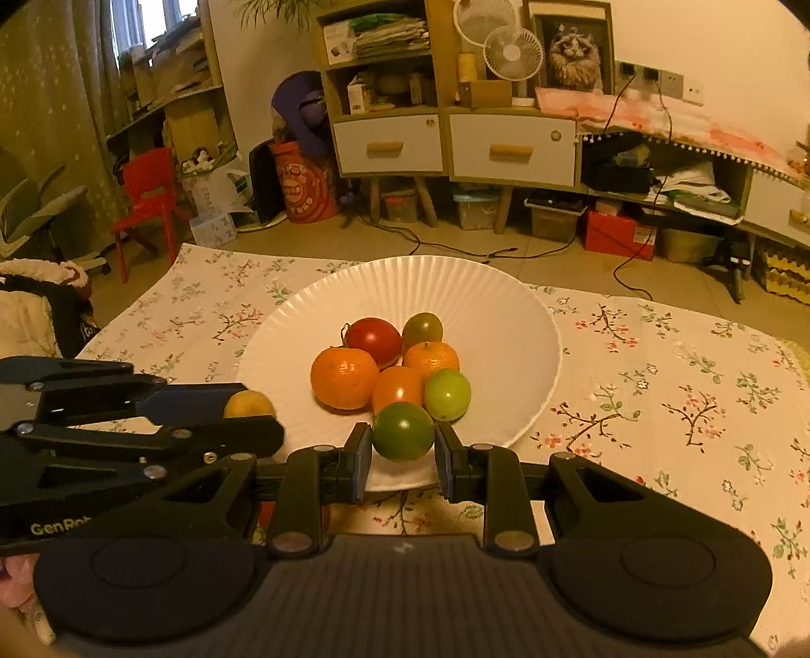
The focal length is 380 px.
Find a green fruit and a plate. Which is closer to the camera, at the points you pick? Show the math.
Green fruit: at (403, 430), depth ≈ 14.0 cm
Plate: at (507, 304), depth ≈ 26.5 cm
Depths: 14.0 < 26.5
Answer: green fruit
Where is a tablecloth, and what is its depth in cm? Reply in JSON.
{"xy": [684, 380], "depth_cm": 22.1}
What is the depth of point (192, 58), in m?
1.328
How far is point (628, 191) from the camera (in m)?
0.850
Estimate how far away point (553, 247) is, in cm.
105.8
